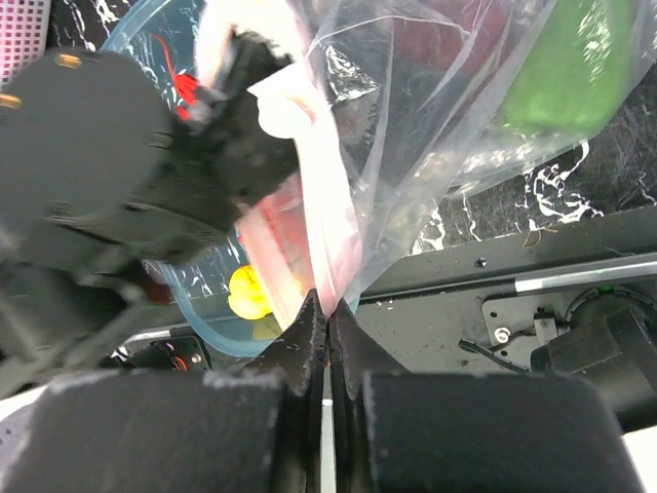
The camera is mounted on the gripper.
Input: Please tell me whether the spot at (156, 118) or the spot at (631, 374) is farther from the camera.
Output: The spot at (631, 374).
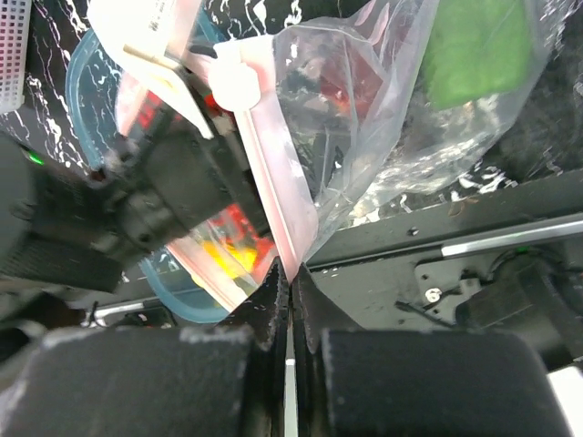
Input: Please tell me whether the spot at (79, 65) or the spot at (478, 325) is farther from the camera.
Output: The spot at (79, 65).
